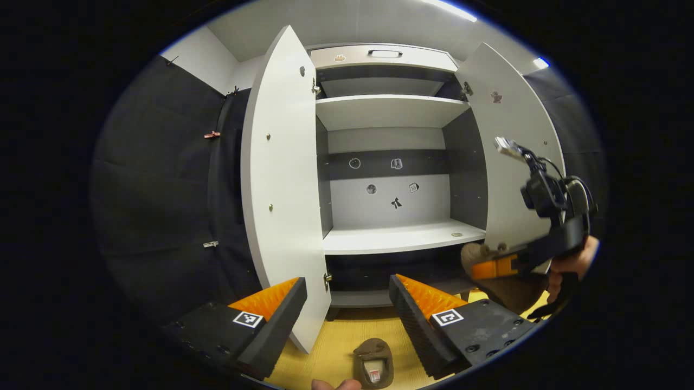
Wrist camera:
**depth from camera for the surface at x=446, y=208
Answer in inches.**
25.9 inches

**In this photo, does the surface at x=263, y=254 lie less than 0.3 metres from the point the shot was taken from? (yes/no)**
Yes

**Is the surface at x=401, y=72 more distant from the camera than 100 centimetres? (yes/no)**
No

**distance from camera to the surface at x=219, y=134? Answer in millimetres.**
826 millimetres

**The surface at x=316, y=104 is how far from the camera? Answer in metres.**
0.435 metres

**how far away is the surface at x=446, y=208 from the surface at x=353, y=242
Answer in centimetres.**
46.4 centimetres

